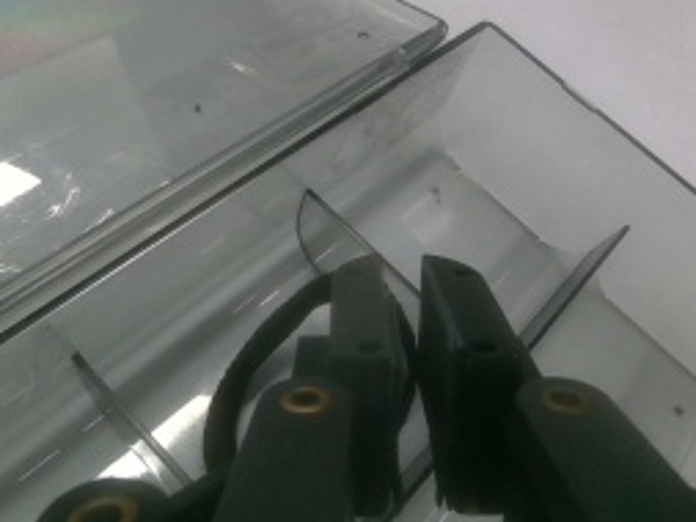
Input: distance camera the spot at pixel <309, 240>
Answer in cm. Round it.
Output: 14 cm.
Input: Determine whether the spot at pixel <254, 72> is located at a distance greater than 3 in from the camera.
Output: Yes.
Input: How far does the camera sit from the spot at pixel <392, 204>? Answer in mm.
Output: 169 mm.
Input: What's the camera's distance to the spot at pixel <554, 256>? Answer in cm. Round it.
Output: 17 cm.
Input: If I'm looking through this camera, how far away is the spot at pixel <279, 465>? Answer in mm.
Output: 59 mm.
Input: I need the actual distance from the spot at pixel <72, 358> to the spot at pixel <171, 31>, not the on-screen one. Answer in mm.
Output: 113 mm.
